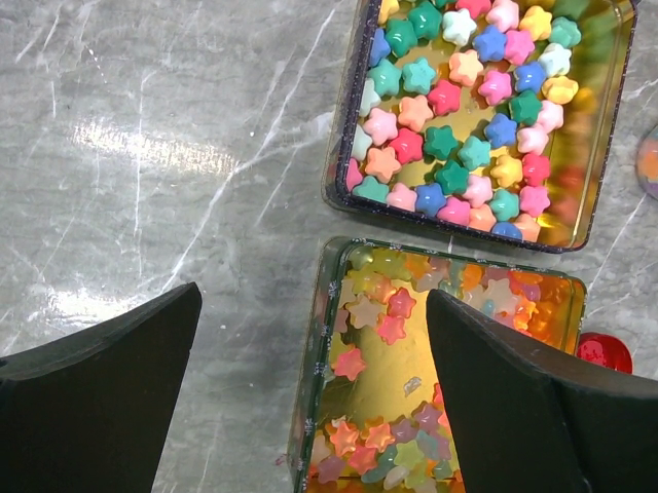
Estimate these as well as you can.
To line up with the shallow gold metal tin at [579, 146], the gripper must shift right.
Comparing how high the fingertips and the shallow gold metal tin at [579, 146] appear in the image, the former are lower.
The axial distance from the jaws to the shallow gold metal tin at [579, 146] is 15.4 cm.
